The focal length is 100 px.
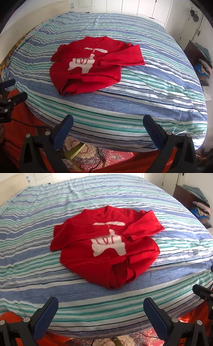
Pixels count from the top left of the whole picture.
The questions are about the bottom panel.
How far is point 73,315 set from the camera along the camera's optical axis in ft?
0.683

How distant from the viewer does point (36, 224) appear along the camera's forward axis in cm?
45.9

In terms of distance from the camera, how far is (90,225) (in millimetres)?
389

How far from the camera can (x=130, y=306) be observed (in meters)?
0.221

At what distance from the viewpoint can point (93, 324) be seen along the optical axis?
0.640 feet

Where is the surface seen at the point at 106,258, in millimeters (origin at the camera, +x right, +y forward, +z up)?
(1, 291, 2)

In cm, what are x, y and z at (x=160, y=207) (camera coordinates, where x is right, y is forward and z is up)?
(34.2, 52.0, 33.8)

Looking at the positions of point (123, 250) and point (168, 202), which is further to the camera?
point (168, 202)

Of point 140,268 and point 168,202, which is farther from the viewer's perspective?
point 168,202

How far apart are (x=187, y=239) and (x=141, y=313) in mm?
415

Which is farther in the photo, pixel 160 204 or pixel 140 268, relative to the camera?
pixel 160 204

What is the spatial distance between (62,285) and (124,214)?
0.403 m

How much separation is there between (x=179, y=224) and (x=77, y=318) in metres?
0.626

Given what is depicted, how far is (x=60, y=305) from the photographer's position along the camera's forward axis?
0.224m

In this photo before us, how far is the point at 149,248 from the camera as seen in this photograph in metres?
0.318

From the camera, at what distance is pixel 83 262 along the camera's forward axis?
293 millimetres

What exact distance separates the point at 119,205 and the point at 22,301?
24.47 inches
